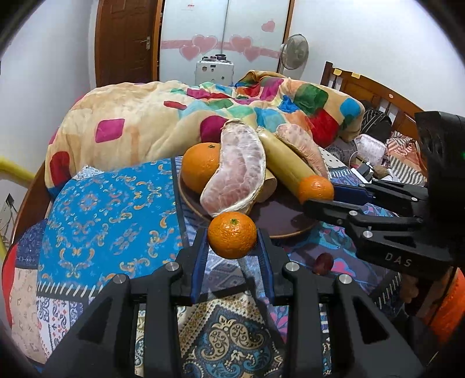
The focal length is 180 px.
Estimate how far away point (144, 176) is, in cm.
23.5
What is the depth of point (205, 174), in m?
0.178
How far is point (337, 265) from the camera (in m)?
0.153
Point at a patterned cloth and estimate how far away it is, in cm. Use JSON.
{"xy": [110, 203], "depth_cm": 19.1}
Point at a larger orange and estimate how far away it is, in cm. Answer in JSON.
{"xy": [200, 167], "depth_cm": 17.8}
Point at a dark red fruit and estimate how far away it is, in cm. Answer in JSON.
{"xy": [323, 263], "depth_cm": 14.2}
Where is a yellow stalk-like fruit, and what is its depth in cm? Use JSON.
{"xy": [286, 166], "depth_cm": 19.5}
